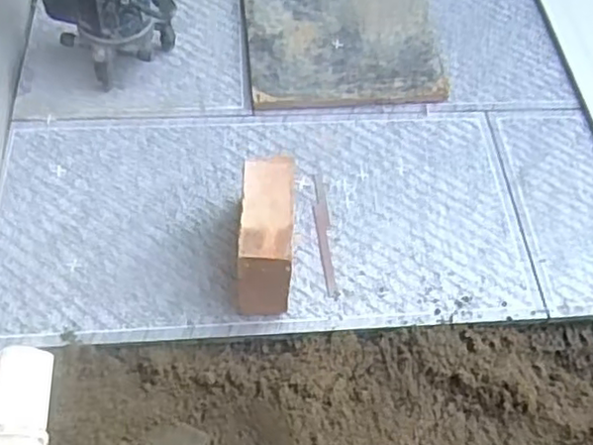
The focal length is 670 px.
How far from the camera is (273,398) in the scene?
642 mm

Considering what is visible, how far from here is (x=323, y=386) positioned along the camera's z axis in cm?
64.9

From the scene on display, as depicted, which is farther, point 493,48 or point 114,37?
point 493,48

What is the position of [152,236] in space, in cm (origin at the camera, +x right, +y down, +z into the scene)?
(-15.8, 1.5, 74.0)

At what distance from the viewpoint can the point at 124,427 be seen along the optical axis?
1.958 ft

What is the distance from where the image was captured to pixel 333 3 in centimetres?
94.3

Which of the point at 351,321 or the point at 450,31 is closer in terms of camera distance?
the point at 351,321

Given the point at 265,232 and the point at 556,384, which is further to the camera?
the point at 556,384

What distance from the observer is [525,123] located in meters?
0.858

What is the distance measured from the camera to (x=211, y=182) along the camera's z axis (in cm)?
78.2

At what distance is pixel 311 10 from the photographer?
93.5 centimetres

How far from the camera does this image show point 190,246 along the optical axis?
735 mm

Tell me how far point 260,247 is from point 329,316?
13.5 cm

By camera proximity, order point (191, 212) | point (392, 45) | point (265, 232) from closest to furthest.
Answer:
point (265, 232) < point (191, 212) < point (392, 45)

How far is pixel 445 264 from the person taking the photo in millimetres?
734

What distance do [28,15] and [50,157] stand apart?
0.250m

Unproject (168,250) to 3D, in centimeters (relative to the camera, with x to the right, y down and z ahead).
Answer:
(-13.9, 3.0, 73.2)

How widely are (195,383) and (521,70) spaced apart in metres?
0.606

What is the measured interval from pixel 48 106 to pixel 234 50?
0.819 feet

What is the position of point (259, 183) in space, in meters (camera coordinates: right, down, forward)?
(-0.035, -0.037, 0.638)

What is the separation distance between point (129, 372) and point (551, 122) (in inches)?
23.84

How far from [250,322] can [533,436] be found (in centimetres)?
30.1

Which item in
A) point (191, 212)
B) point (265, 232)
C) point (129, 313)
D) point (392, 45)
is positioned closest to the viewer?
point (265, 232)
